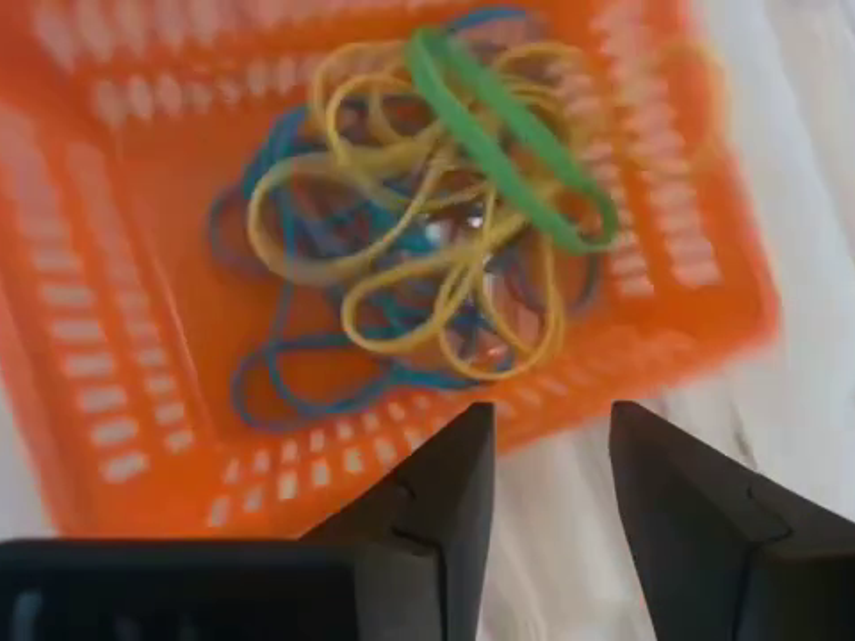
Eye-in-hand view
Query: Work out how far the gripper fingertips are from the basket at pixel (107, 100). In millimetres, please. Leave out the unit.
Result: 146
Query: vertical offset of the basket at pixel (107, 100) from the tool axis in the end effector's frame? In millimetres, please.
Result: 58 up
